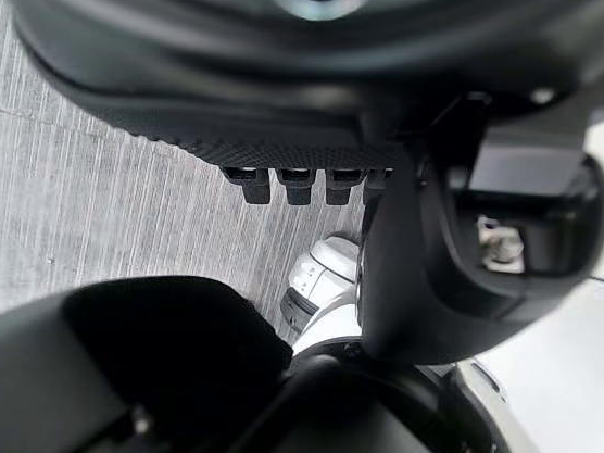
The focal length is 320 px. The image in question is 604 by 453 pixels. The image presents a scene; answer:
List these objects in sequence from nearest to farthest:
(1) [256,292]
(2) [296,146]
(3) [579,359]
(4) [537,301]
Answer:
1. (4) [537,301]
2. (2) [296,146]
3. (3) [579,359]
4. (1) [256,292]

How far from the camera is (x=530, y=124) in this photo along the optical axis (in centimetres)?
4.5

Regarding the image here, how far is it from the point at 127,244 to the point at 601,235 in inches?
34.83

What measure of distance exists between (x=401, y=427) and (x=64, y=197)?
0.949 meters

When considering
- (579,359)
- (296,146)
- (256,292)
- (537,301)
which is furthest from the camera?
(256,292)

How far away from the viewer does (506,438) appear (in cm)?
6.9

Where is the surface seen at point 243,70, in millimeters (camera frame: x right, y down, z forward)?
(-8, -23, 49)

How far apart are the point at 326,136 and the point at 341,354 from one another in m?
0.053

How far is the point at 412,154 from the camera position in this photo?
0.057 m

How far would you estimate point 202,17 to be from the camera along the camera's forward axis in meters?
0.045

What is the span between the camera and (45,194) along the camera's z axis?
80.2cm

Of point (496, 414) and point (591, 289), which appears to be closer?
point (496, 414)

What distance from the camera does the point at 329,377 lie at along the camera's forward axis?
70 mm

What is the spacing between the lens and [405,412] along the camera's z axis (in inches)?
2.70

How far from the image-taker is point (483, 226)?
0.048 m

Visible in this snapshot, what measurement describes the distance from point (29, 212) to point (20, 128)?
195 millimetres

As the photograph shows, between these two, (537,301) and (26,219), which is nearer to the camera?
(537,301)

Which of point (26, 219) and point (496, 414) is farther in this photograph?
point (26, 219)

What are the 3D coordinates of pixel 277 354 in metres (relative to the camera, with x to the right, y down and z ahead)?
(-0.006, 0.030, 0.073)

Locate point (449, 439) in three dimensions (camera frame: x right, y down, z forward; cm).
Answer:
(3.3, 4.7, 6.8)

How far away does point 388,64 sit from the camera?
46 mm

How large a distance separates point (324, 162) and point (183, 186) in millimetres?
731

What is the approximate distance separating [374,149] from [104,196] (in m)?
0.867
